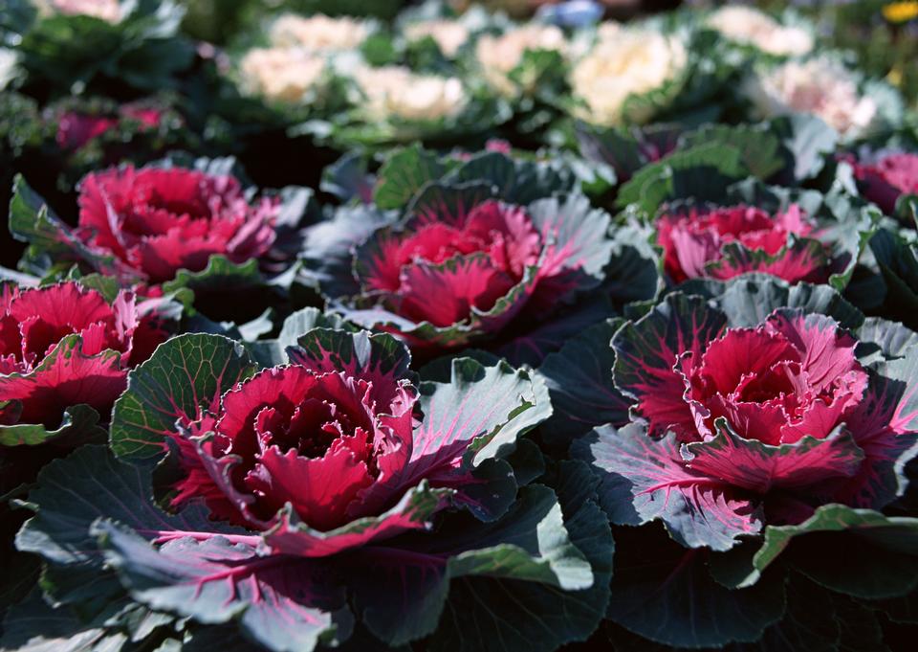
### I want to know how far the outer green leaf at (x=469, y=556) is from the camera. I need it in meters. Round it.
Approx. 0.64 m

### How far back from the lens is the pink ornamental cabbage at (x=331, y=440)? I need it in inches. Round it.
Approx. 28 in

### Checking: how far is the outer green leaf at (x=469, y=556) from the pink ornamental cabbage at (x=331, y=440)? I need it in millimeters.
Approx. 123 mm

